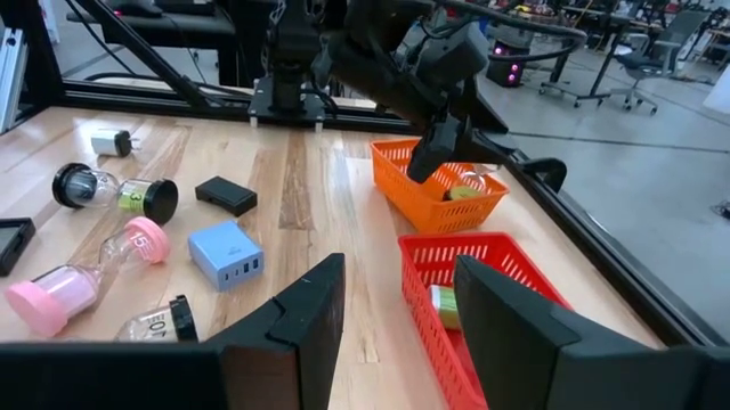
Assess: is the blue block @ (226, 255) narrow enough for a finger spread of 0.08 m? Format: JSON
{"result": true}
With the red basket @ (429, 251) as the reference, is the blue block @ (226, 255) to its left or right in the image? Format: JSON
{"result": "left"}
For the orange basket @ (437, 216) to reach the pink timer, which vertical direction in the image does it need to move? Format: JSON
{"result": "down"}
